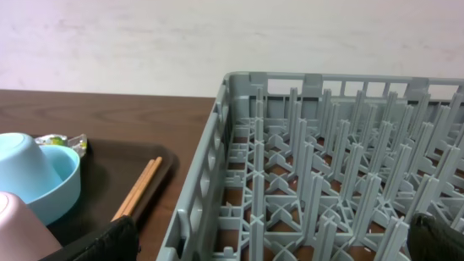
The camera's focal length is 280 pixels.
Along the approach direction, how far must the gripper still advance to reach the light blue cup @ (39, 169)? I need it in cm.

Around 17.4 centimetres

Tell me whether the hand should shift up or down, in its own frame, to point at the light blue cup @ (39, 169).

Down

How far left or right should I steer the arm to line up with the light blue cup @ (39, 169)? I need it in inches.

Left: 9.5 inches

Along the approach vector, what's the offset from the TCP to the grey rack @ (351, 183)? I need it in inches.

Around 7.9 inches

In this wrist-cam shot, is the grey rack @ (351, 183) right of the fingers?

Yes

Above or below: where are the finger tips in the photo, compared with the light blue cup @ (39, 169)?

Below

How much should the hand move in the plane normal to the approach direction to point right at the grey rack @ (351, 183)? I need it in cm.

Right: 9.8 centimetres, then down: 11.0 centimetres

